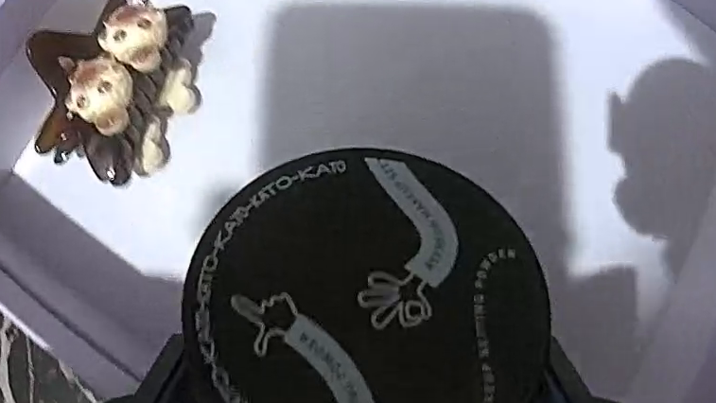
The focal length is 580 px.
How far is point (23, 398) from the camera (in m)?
0.165
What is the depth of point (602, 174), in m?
0.191
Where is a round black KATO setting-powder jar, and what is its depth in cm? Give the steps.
Position in the image: (370, 312)
Opposite edges: (183, 319), (550, 319)
Apparent size = 550 - 183 = 367 px
Real size ≈ 6.5 cm
Distance = focal length * real size / apparent size = 580 * 6.5 / 367 = 10.3 cm
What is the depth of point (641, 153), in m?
0.194
